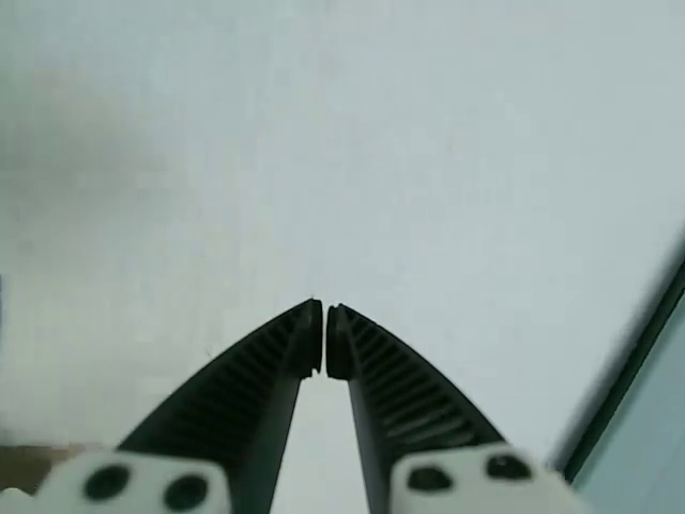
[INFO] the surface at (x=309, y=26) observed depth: 21.3 centimetres
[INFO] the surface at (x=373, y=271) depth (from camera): 24.9 centimetres
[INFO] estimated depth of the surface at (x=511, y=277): 28.0 centimetres
